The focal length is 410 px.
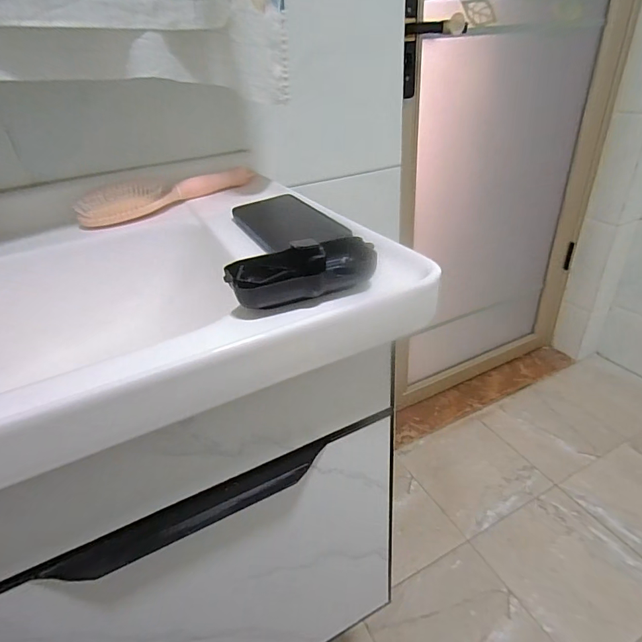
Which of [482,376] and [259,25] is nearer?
[259,25]

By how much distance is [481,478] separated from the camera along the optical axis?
1055mm

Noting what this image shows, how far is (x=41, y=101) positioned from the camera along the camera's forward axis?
0.531m

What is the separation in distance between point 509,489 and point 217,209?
37.45 inches

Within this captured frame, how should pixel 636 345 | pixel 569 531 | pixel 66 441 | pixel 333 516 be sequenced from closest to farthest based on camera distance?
pixel 66 441 < pixel 333 516 < pixel 569 531 < pixel 636 345

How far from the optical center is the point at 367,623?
0.806 meters

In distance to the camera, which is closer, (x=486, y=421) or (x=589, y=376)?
(x=486, y=421)

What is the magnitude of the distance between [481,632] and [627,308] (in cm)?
111.0

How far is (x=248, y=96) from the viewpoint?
0.457m

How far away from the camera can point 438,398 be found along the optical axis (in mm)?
1283

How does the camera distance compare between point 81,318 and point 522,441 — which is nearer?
point 81,318

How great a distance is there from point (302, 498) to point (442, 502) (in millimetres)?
749

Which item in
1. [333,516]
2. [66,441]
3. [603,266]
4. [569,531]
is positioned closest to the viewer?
[66,441]

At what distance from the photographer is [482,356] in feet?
4.312

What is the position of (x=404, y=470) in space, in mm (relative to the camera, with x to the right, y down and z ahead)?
(224, 402, 1107)

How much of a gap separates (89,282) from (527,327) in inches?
50.60

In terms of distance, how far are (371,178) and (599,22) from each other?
699 millimetres

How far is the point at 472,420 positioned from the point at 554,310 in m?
0.488

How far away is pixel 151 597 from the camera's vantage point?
1.151ft

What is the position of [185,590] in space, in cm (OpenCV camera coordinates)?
(-11.9, 23.8, 36.4)

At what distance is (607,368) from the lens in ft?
4.496

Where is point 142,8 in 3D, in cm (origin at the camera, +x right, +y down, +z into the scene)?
(-17.1, -30.0, 39.6)

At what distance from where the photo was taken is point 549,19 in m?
0.939
